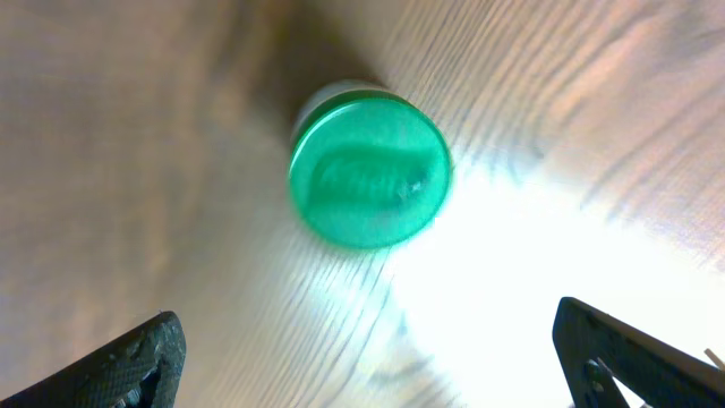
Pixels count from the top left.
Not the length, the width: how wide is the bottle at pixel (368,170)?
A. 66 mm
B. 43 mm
A
